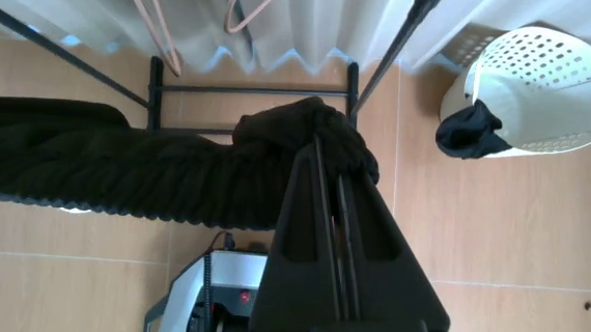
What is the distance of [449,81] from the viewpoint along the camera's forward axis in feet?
4.274

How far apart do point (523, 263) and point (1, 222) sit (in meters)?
2.010

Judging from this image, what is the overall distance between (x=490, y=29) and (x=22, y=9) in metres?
1.482

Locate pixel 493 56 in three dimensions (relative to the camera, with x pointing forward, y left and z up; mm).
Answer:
(1150, -680, 376)

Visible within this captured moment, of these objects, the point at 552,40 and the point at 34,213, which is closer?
the point at 552,40

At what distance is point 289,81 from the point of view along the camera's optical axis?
132.8cm

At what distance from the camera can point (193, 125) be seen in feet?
4.345

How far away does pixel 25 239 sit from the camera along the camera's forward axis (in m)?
1.322

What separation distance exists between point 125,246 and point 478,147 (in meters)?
1.278

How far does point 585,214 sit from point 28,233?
7.010 feet

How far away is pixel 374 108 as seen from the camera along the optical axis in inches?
51.33

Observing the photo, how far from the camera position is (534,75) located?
1166 millimetres

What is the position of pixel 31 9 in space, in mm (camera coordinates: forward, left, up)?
(1051, 806, 477)

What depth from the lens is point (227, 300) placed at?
3.356 ft

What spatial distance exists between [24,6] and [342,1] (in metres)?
0.991

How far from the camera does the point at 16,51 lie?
1393 millimetres

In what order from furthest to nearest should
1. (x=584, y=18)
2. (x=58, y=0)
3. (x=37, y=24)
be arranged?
(x=37, y=24) > (x=58, y=0) > (x=584, y=18)

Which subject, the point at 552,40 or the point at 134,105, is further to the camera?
the point at 134,105

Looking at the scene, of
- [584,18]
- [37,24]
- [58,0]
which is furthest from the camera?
[37,24]

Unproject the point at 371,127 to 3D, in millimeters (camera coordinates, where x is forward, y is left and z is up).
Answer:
(1298, -294, 148)

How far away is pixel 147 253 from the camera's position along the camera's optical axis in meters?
1.295

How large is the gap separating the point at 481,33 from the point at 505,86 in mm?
321
